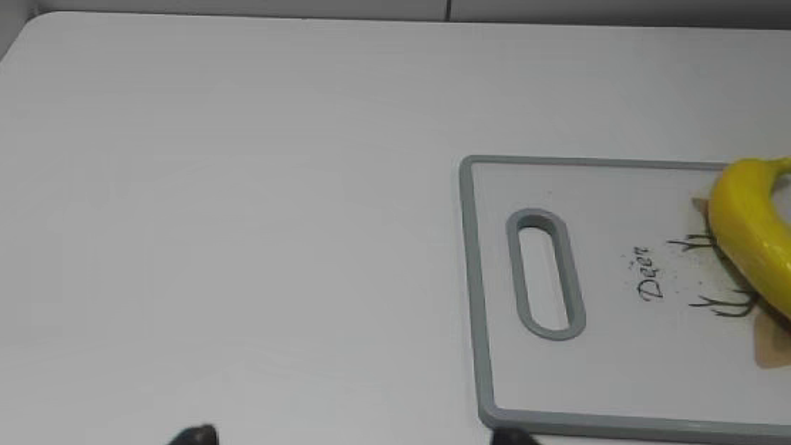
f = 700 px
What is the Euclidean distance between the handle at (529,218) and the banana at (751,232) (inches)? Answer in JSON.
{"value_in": 5.2}
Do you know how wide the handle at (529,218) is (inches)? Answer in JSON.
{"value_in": 1.6}
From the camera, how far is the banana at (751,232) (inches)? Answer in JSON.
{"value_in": 16.8}
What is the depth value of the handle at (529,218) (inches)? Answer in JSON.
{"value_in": 18.8}
